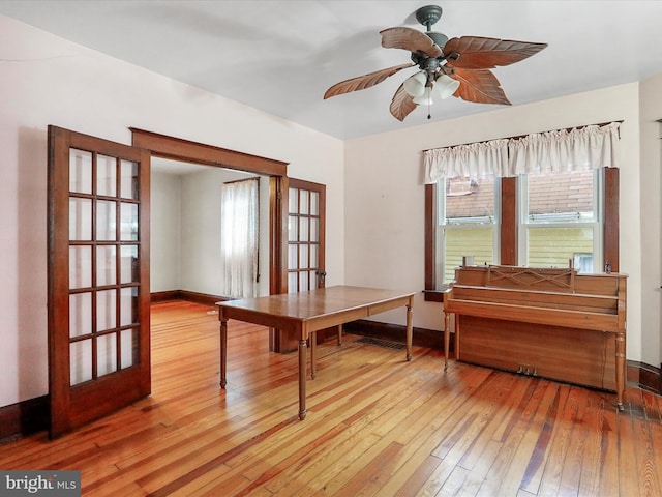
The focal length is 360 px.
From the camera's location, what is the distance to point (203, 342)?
464 cm

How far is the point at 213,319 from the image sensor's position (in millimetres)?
5980

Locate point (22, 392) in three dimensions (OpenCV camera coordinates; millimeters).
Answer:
(-2065, 965, 2404)

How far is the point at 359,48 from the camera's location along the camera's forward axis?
8.89 ft

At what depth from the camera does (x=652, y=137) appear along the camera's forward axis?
3.16m

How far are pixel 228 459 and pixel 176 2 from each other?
9.08ft

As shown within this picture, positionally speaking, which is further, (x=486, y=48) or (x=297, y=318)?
(x=297, y=318)

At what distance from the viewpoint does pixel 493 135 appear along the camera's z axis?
4016 mm

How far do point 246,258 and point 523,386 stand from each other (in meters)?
4.85

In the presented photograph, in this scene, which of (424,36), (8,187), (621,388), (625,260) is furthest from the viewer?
(625,260)

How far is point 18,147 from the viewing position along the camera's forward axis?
2375 mm

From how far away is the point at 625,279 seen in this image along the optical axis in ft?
9.73

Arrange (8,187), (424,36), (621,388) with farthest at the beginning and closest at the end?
(621,388), (8,187), (424,36)

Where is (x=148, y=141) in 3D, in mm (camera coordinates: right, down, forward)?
(-1546, -907, 3045)

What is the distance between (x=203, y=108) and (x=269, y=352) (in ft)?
8.96

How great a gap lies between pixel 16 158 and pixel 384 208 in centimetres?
377

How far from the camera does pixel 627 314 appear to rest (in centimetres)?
329

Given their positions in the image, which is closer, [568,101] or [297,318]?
[297,318]

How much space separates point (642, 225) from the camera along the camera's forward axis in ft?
10.6

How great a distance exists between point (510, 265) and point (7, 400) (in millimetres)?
4410

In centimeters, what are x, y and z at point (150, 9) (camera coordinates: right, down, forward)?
(-114, -150, 226)

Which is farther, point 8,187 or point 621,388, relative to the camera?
point 621,388

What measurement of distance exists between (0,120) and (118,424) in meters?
2.15
